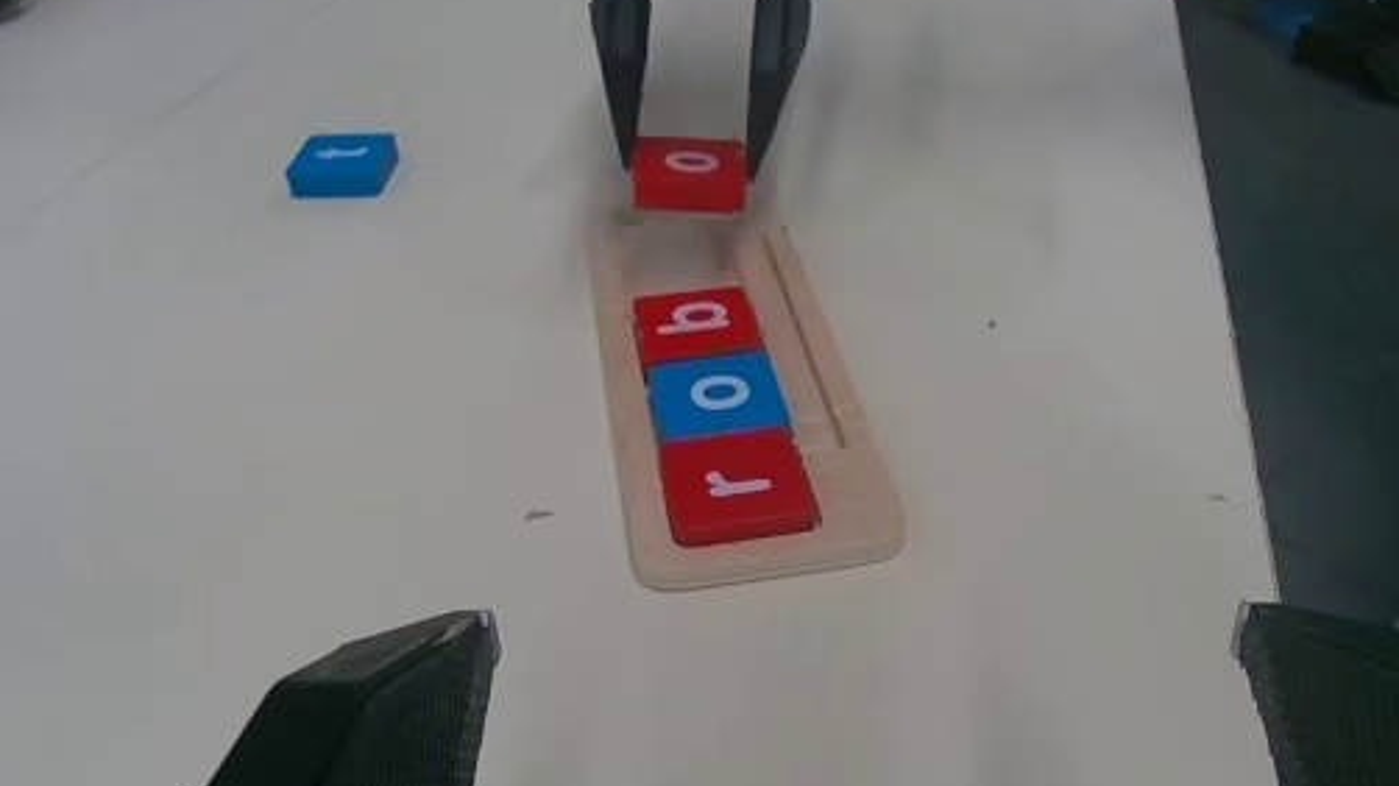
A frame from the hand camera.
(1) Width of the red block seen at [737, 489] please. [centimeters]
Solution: 3.3 cm
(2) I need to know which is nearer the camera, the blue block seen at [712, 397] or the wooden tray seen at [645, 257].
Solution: the blue block
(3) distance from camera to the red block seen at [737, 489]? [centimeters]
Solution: 26.2 cm
